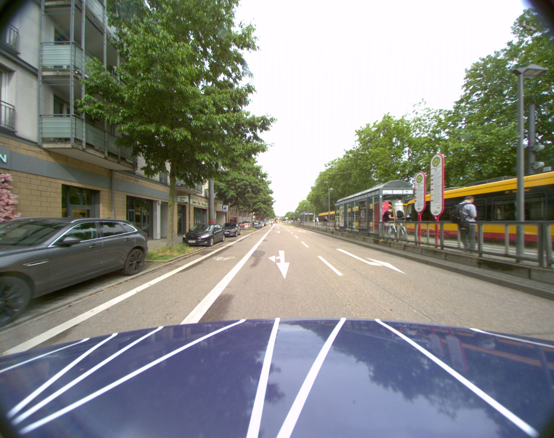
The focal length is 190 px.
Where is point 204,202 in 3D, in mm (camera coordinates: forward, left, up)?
(23798, 8958, 2306)

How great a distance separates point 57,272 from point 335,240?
1510 centimetres

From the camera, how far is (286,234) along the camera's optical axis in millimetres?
24242

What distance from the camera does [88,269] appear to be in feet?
14.0

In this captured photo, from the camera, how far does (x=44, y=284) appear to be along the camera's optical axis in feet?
11.4

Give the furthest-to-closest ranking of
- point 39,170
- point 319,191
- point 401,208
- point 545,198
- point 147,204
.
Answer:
point 319,191 > point 401,208 > point 147,204 > point 545,198 > point 39,170

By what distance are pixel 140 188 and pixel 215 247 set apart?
620 cm

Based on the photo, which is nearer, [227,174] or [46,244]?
[46,244]

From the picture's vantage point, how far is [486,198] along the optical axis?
34.1ft

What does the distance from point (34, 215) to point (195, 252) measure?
19.3 ft

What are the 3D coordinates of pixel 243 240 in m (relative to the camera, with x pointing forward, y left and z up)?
(17.53, 3.14, -1.72)

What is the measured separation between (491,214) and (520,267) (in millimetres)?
8347

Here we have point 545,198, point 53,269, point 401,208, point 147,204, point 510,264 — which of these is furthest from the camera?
point 401,208

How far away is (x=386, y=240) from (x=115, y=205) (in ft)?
47.9

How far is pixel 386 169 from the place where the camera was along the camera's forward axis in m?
29.5

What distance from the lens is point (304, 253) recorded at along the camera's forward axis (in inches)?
389

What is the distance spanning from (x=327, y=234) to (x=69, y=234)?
62.1ft

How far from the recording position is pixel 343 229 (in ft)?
53.0

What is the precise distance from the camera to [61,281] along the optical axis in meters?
3.70

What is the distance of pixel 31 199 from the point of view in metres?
7.11

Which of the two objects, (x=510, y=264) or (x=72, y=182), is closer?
(x=510, y=264)

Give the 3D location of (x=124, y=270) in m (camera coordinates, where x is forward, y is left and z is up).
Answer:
(5.40, 4.25, -1.36)

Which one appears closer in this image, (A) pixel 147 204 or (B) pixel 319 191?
(A) pixel 147 204
